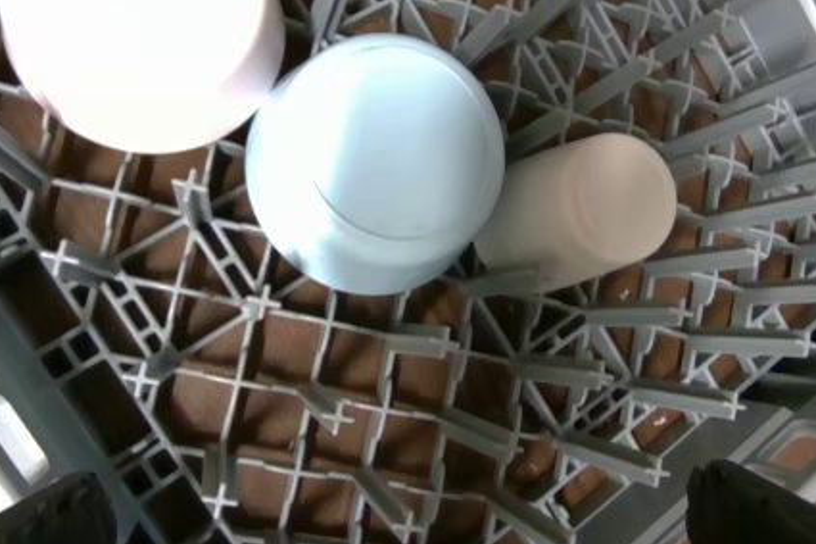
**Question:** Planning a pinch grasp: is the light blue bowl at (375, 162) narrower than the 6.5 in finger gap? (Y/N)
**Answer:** Y

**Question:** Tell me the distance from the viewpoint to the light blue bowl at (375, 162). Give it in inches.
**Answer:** 9.9 in

